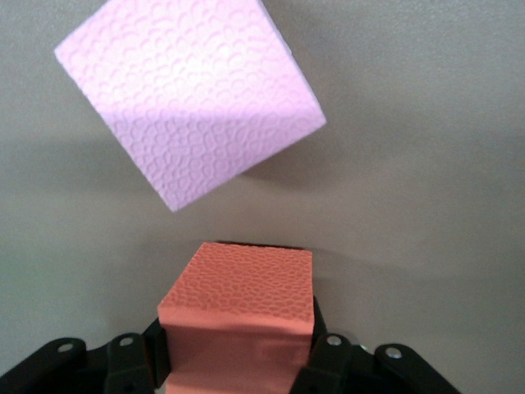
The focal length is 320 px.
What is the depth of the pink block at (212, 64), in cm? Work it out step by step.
Physical span ≈ 5.7 cm
Edge pixels: (109, 127), (275, 27)
Apparent span = √((275 − 109)² + (127 − 27)²) = 194 px
Distance from the camera = focal length × physical span ÷ apparent span = 320 × 5.7 ÷ 194 = 9.4 cm
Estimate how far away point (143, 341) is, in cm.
11.2
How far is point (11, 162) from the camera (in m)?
0.179
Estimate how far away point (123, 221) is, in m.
0.183
